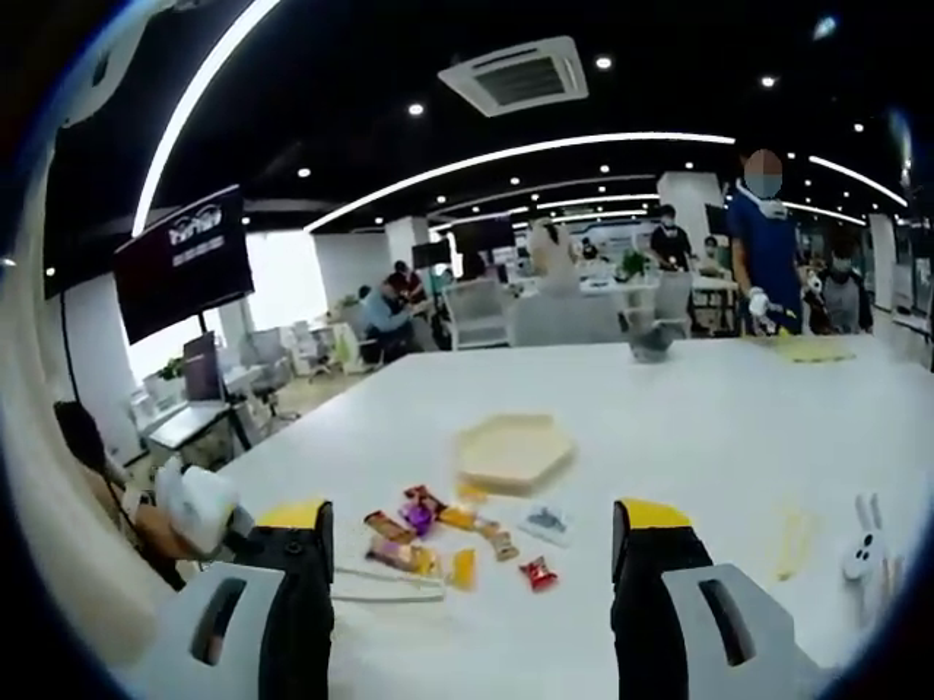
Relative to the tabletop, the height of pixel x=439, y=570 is 1.9 cm.
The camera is 32.3 cm above the tabletop.
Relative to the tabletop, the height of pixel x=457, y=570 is 1.7 cm.
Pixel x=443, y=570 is 1.8 cm above the tabletop.
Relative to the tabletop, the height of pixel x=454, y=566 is 1.8 cm.
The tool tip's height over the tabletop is 23.3 cm.
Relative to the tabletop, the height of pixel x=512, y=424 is 1.8 cm.
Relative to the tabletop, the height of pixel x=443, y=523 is 0.0 cm.
